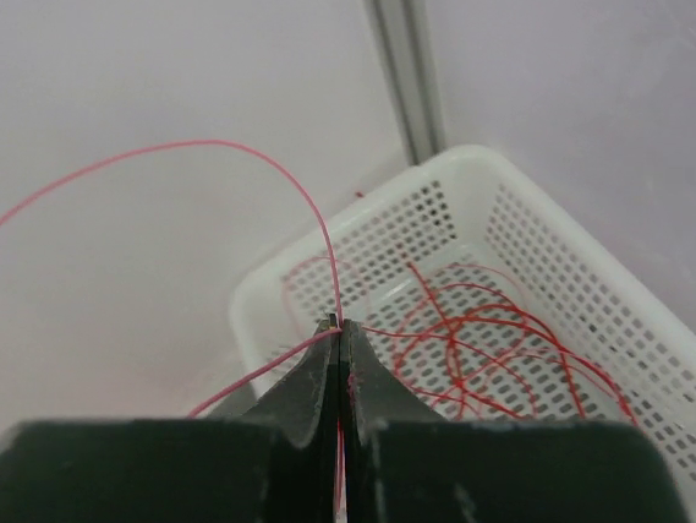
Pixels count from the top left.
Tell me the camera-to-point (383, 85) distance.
38.8cm
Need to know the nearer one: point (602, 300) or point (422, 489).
point (422, 489)
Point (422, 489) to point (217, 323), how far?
43.8cm
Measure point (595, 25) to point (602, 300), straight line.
19.1cm
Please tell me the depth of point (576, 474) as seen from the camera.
3.2cm
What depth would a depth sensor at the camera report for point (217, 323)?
44.7cm
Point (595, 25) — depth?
23.8cm
